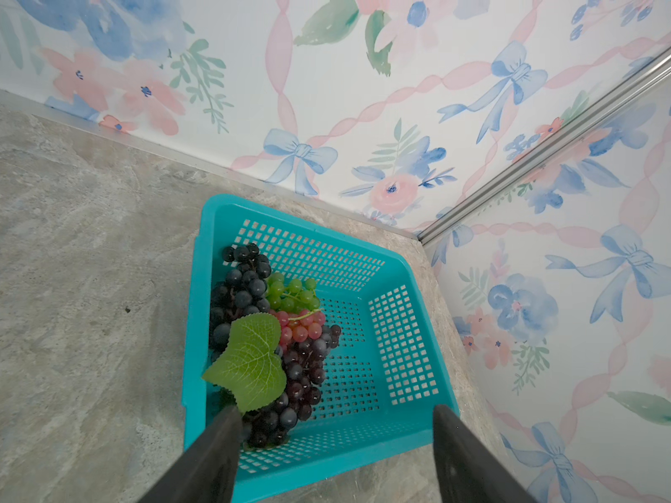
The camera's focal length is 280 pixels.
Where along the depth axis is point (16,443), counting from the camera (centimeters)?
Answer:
20.9
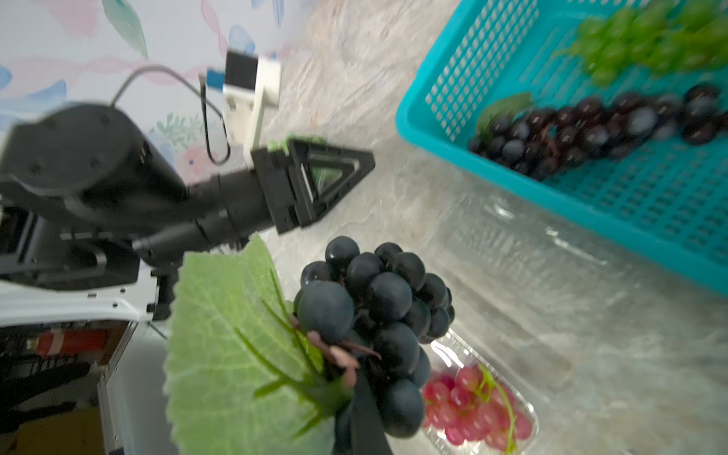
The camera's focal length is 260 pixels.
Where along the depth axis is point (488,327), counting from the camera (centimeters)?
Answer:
28.9
